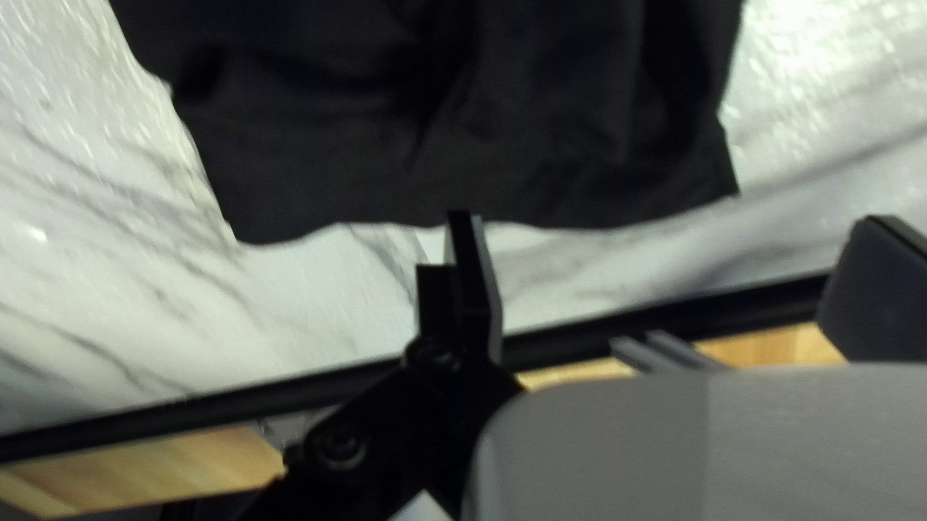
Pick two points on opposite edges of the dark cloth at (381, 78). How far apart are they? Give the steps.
True size ≈ 20.1 cm
Edges: (162, 78), (725, 78)
Size in the image = 725 − 162 = 563 px
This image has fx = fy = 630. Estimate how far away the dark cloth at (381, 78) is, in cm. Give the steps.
Depth = focal length × true size / size in the image = 630 × 20.1 / 563 = 22.5 cm
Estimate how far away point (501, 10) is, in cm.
21.0
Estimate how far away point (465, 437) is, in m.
0.10
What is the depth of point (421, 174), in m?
0.27
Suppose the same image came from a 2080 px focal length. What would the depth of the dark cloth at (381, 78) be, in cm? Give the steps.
Depth = focal length × true size / size in the image = 2080 × 20.1 / 563 = 74.3 cm
